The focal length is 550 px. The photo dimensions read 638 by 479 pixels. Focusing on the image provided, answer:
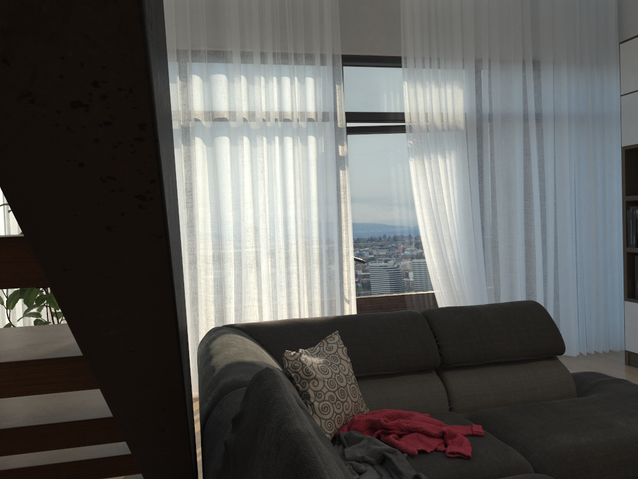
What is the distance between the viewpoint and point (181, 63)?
12.5 feet

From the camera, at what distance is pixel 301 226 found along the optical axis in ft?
13.2

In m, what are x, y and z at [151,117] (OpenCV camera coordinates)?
(-0.10, -0.07, 0.32)

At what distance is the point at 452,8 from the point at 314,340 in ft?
10.0

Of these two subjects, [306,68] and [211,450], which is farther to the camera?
[306,68]

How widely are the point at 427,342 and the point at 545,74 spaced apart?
2973 mm

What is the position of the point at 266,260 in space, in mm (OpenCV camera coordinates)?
(-378, 152, 3961)

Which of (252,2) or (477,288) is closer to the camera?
(252,2)

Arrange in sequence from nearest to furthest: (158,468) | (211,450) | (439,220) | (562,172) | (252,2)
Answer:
(158,468)
(211,450)
(252,2)
(439,220)
(562,172)

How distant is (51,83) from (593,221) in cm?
491

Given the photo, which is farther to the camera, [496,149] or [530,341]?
[496,149]

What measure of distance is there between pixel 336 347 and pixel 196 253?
1.86 m

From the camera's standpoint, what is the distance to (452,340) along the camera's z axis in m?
2.55

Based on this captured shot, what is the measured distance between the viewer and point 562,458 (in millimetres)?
1861

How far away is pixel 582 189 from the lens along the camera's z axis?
4670mm

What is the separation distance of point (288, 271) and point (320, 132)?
1.06 meters

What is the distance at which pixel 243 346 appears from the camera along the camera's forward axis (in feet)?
6.85

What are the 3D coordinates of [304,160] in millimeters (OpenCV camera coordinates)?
(-107, -576, 4024)

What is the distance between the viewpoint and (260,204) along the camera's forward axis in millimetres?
3939

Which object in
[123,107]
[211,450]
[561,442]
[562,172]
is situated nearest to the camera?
[123,107]

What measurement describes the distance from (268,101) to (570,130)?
249cm

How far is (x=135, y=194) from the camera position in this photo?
14.8 inches

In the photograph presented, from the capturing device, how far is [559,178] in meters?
4.55
